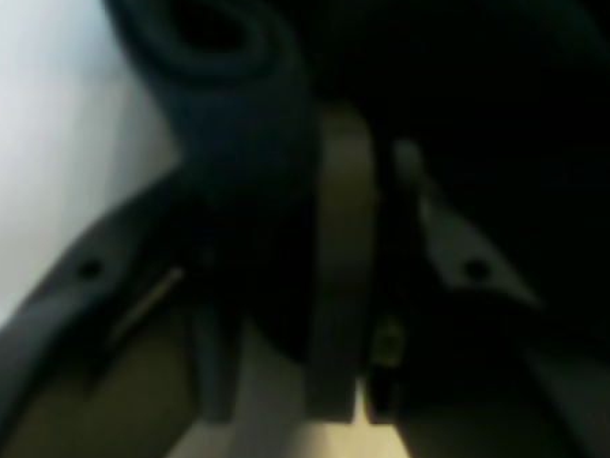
(1) Which object has the greater depth, point (350, 233) or point (342, 34)?
(A) point (342, 34)
(B) point (350, 233)
Solution: A
(2) Tell me if point (598, 447) is farther away than point (48, 8).
(A) No
(B) Yes
Solution: A
(3) Along the viewing direction, how far away is point (373, 0)?
(A) 12.4 centimeters
(B) 7.3 centimeters
(C) 20.8 centimeters
(D) 4.4 centimeters
Solution: A
